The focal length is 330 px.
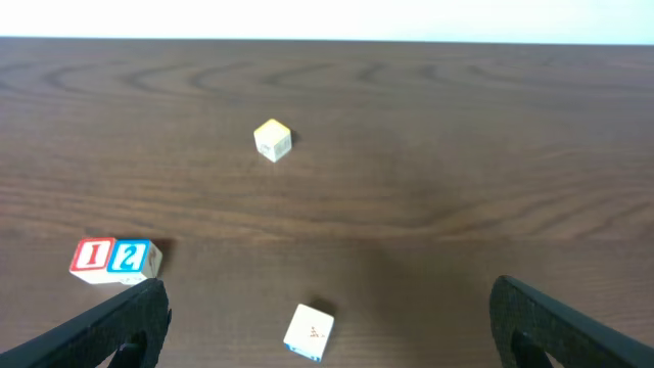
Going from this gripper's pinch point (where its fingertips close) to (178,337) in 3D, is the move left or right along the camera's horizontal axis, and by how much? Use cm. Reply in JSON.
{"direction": "left", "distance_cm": 12.1}

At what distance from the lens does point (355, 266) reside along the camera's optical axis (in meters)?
0.311

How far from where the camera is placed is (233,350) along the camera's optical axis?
0.268 m

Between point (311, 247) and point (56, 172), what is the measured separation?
30.0cm

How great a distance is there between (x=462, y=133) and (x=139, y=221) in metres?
0.383

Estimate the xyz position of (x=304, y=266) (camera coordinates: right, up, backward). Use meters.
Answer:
(-0.019, -0.078, -0.310)

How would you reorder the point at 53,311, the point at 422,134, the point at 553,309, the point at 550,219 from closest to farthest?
the point at 553,309, the point at 53,311, the point at 550,219, the point at 422,134

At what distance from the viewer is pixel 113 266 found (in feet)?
0.899

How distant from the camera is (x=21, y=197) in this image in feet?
1.140

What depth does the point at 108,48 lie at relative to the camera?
1.661 ft

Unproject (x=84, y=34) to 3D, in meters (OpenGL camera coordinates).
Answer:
(-0.394, 0.244, -0.539)

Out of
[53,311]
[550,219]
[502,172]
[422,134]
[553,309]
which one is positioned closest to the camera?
[553,309]

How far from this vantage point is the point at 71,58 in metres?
0.489

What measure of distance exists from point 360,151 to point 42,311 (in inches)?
13.35

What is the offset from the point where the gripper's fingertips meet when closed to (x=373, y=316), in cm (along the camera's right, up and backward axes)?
(4.3, -8.0, -19.0)

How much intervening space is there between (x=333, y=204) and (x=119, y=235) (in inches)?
8.48

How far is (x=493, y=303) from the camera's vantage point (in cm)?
9.1

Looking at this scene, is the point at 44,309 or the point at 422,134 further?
the point at 422,134

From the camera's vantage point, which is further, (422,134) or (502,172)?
(422,134)

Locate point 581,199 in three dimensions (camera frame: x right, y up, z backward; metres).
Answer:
(0.283, -0.019, -0.360)

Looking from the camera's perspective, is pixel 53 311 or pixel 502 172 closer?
pixel 53 311

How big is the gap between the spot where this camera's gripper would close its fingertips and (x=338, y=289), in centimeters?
21.3

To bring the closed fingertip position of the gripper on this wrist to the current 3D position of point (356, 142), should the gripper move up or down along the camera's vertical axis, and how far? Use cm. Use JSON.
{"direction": "up", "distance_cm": 8.3}

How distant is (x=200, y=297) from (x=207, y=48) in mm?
384

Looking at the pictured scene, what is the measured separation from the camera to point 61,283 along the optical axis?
0.296m

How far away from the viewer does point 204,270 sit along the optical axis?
1.004 ft

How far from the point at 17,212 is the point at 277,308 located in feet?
0.949
